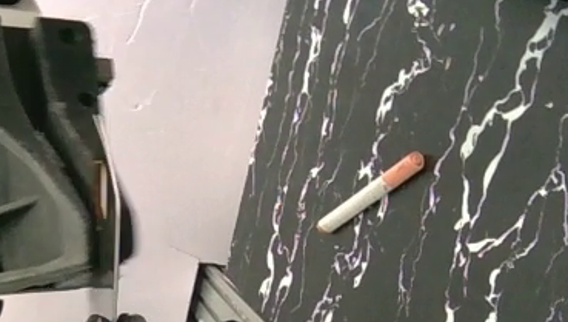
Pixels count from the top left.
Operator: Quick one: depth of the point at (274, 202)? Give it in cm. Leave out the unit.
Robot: 67.0
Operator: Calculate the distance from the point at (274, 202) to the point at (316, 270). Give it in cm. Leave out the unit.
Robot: 12.1
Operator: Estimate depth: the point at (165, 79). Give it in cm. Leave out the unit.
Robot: 75.8
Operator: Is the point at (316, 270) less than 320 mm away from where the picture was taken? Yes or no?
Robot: no
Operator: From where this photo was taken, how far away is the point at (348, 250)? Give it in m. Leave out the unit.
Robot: 0.527
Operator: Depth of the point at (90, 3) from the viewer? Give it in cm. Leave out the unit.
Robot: 71.7
